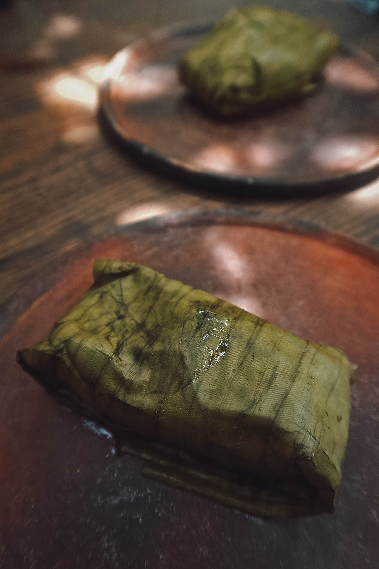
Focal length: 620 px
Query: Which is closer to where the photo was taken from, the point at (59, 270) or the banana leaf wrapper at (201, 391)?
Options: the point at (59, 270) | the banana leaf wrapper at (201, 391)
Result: the banana leaf wrapper at (201, 391)
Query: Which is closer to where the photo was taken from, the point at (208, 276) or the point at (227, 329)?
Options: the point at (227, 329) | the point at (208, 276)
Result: the point at (227, 329)
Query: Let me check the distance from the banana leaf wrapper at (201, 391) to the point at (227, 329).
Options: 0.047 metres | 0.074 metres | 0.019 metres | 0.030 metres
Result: 0.030 metres
